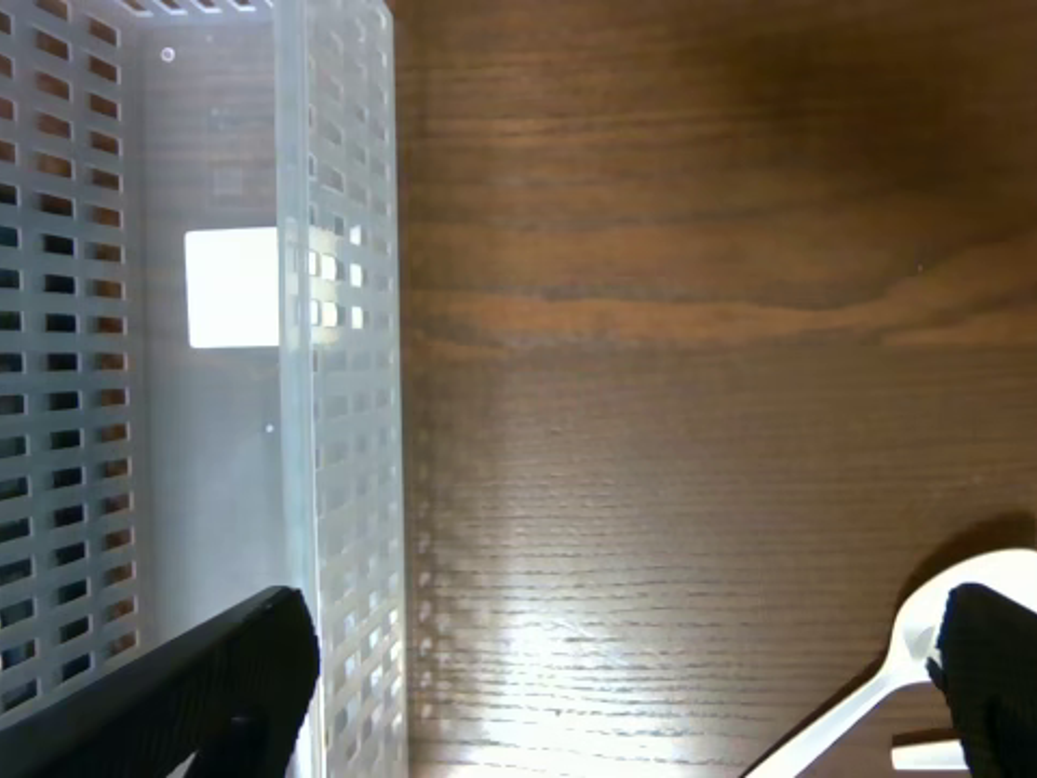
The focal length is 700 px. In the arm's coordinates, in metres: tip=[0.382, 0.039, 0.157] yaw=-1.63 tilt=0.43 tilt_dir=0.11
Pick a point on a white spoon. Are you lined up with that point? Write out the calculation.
White spoon: at (1016, 571)
Where the gripper would land: (648, 475)
Gap right in the image ≈ 0.128 m
Gap up in the image ≈ -0.028 m
Image right, in the arm's axes = (cos(yaw), sin(yaw)) = (cos(-1.63), sin(-1.63)) = (-0.059, -0.998)
Image up, in the arm's axes = (-sin(yaw), cos(yaw)) = (0.998, -0.059)
Move = gap right · image right + gap up · image up = 0.128 · (-0.059, -0.998) + (-0.028) · (0.998, -0.059) = (-0.035, -0.126) m
Target = tip + move = (0.382, 0.039) + (-0.035, -0.126) = (0.347, -0.087) m
Length of the move = √((-0.035)² + (-0.126)²) = 0.131 m
Lined up (within 0.02 m)? 0.131 ≥ 0.02, so no
